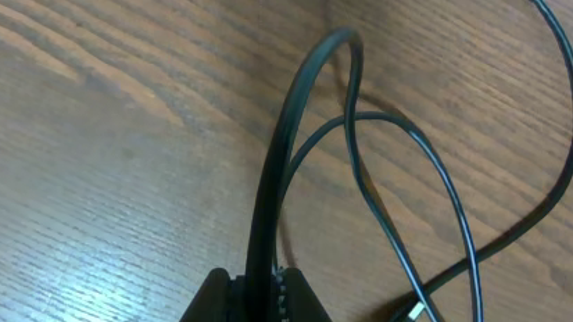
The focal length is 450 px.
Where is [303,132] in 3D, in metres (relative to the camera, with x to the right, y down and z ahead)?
(0.009, -0.017, 0.261)

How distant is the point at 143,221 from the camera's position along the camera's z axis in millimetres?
243

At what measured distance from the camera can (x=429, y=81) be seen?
0.28 meters

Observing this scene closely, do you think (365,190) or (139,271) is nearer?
(139,271)

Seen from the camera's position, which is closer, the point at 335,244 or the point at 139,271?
the point at 139,271

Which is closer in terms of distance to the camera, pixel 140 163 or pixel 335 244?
pixel 140 163

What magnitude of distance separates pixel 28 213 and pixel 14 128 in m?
0.05

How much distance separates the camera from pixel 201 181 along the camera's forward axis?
250 mm

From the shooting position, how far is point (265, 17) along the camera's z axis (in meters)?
0.26

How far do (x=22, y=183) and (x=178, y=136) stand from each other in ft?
0.28

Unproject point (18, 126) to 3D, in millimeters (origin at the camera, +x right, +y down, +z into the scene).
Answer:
(-144, -18, 231)

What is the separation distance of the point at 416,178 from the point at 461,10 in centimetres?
10.8

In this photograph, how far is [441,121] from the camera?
277 mm

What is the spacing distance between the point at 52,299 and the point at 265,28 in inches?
7.44

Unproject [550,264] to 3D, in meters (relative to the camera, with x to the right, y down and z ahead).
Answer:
(0.161, 0.063, 0.290)

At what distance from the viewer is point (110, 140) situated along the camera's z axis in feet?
0.79

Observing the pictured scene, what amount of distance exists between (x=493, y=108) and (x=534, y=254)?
93 millimetres

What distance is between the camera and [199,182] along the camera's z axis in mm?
249

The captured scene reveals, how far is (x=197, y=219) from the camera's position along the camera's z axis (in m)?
0.25

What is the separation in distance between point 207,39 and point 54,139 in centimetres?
10.0

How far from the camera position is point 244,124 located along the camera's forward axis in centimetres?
25.5
